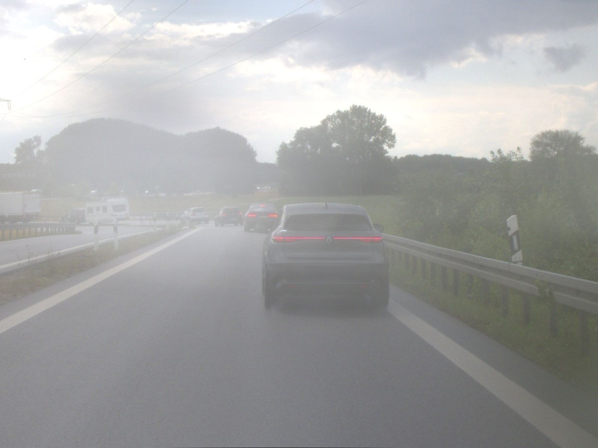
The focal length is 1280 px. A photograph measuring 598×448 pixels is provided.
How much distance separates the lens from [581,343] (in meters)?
13.4

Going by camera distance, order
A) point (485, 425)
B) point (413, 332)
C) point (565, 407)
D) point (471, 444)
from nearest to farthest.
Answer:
1. point (471, 444)
2. point (485, 425)
3. point (565, 407)
4. point (413, 332)

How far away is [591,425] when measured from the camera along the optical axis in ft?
29.2

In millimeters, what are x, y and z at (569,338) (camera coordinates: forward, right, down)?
(14093, 2966, 1248)

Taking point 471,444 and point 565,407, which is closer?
point 471,444

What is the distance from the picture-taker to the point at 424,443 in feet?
26.5

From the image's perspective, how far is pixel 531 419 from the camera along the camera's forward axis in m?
9.11

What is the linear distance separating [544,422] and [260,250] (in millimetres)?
8084

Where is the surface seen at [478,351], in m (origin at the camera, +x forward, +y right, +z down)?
(13.58, 1.89, 1.34)

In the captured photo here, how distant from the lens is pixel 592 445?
8.19 m

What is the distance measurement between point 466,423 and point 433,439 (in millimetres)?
701

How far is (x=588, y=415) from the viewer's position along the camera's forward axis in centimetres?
927

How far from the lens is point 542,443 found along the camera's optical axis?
820cm

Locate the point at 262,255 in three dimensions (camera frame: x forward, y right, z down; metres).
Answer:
(16.92, -0.48, 0.41)

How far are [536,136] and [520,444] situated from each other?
7.84 meters

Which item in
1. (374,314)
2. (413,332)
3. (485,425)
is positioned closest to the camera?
(485,425)

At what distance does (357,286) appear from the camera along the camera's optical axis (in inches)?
665

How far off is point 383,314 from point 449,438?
8392 millimetres

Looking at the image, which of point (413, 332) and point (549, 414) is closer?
point (549, 414)

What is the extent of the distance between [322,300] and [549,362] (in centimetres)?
483

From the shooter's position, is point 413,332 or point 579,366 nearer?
point 579,366

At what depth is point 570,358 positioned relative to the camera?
1271 cm

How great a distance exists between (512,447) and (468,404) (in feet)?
5.69
